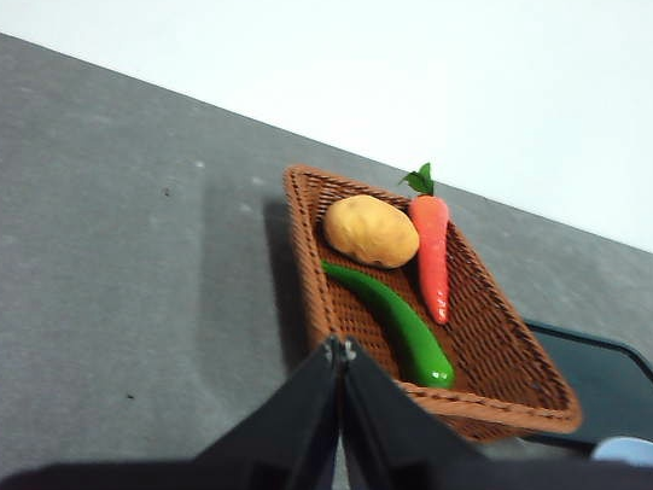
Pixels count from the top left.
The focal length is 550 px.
1. what depth is the pepper seen at (391, 320) at
Report lengths in mm. Return JSON.
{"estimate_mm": 423}
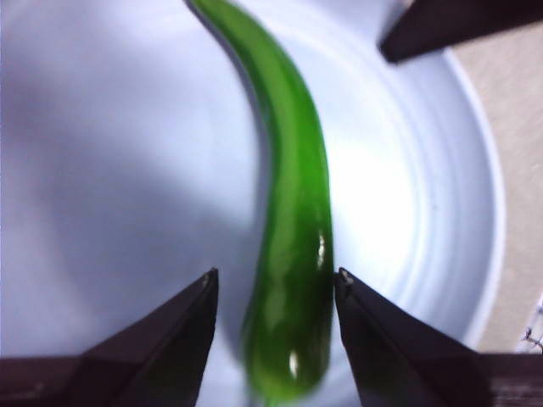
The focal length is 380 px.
2. what depth is the long glossy green pepper seen at (293, 236) at
Report lengths in mm. Return JSON.
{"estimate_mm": 163}
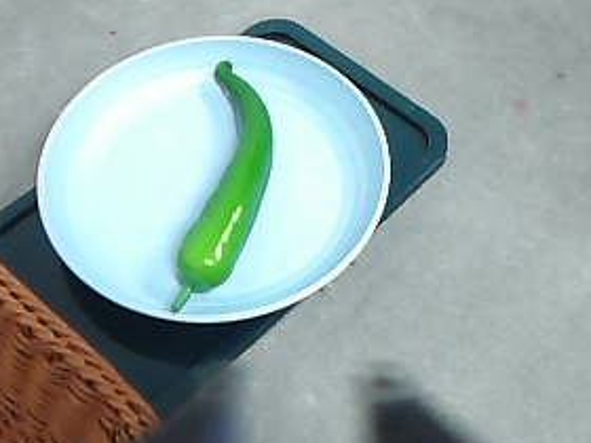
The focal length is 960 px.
3. what depth is the plate seen at (119, 171) at
Report lengths in mm. Return JSON.
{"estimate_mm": 573}
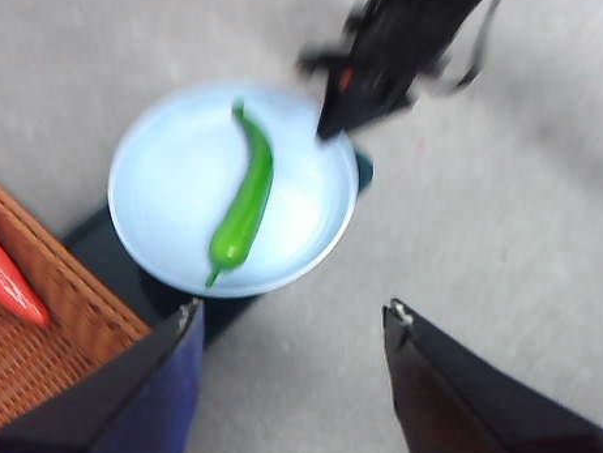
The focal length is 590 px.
4. what depth is the plate seen at (169, 238) at
Report lengths in mm. Return JSON.
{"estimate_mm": 483}
